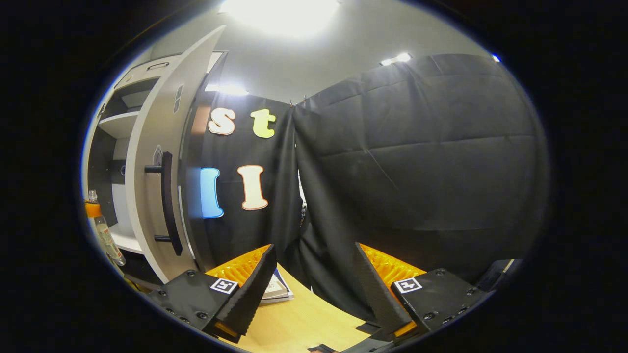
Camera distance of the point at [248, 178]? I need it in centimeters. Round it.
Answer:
Its depth is about 91 centimeters.
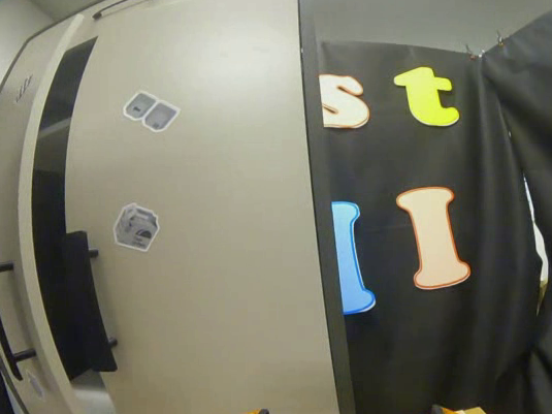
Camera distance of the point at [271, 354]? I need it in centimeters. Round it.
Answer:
Its depth is about 29 centimeters.
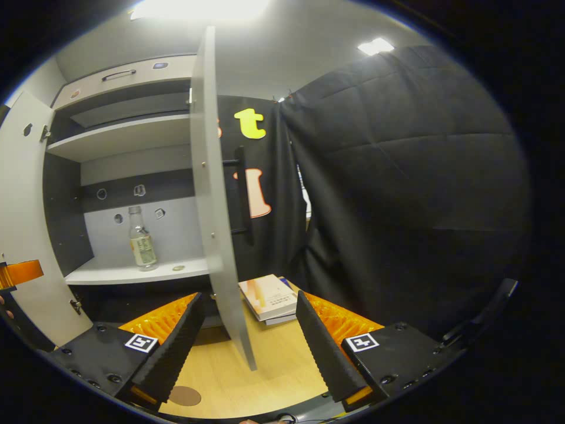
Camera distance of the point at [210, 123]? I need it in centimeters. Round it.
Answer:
Its depth is about 17 centimeters.
